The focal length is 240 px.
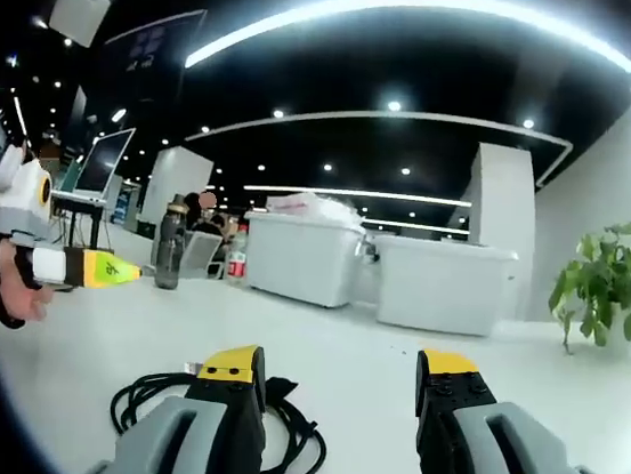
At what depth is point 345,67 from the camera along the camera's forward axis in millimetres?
2295

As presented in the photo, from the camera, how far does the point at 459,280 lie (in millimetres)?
533

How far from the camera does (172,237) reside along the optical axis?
1.825 ft

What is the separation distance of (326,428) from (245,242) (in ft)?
2.581

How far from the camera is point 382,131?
11.078ft

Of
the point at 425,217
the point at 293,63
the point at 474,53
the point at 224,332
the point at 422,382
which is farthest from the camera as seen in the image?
the point at 425,217

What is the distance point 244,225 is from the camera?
2.978 ft

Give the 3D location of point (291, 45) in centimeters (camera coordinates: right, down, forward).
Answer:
(-35.0, -214.0, 207.7)

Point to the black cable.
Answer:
(283, 408)

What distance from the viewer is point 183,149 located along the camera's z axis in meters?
4.659

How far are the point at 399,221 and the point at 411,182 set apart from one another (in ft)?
3.295

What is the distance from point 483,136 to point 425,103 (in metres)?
1.069

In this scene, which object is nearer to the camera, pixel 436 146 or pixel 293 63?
pixel 293 63

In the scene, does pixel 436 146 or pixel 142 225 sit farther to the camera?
pixel 142 225

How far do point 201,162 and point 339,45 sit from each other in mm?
4309

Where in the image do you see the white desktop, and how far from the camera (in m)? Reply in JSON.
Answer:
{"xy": [345, 360], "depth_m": 0.343}

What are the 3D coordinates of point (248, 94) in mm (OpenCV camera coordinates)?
(-1076, -2121, 3084)

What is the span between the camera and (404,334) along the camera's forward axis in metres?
0.528

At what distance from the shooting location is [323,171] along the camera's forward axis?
5.124 meters
